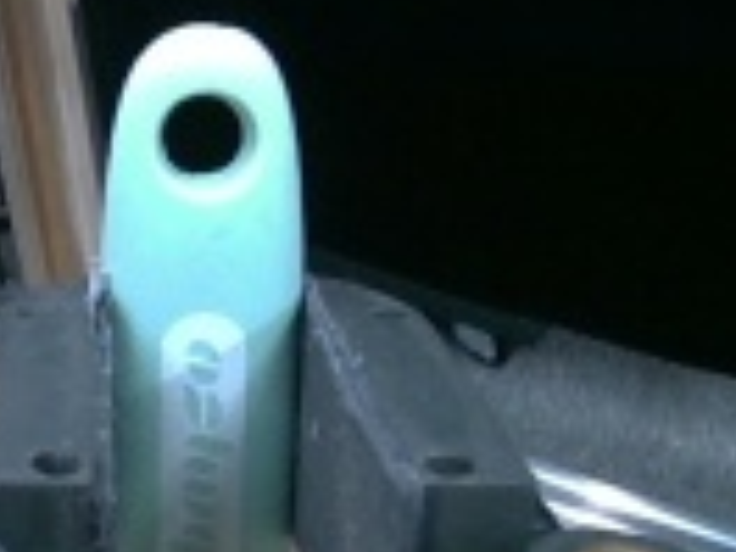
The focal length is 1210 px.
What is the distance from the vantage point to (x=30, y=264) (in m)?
0.194

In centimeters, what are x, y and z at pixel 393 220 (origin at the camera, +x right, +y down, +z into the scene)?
(2.1, -6.3, 141.7)

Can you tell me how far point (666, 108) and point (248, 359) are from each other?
45.56 inches

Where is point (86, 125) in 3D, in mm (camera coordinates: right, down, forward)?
(-43, -23, 181)

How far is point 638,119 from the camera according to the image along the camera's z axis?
1237 mm

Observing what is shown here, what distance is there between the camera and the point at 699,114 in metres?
1.214

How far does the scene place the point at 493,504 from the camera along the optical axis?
7.9cm

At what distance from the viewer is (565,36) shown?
1208 mm

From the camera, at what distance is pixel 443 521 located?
7.9 centimetres

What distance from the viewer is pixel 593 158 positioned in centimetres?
127.7

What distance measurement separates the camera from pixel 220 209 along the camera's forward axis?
9.9 centimetres

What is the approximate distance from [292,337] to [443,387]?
21 mm

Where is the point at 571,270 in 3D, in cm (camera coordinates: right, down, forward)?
(20.6, -0.5, 137.5)

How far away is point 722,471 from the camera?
1.427 m
